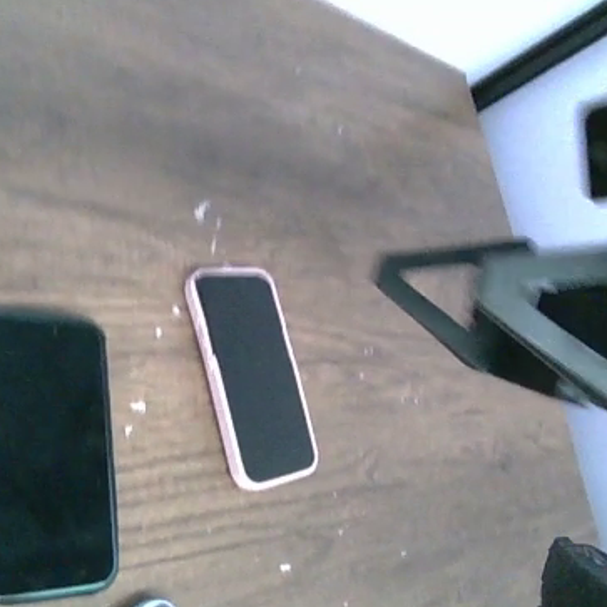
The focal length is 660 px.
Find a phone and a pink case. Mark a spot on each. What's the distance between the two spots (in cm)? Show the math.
Phone: at (42, 509), depth: about 33.5 cm
Pink case: at (228, 271), depth: about 46.8 cm
Offset in the image plane: about 16.6 cm
Depth offset = 46.8 - 33.5 = 13.3 cm
Straight-line distance = sqrt(offset in the image plane^2 + depth offset^2) = sqrt(16.6^2 + 13.3^2) = 21.3 cm
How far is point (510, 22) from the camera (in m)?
0.79
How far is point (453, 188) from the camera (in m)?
0.75
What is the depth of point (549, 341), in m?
0.20
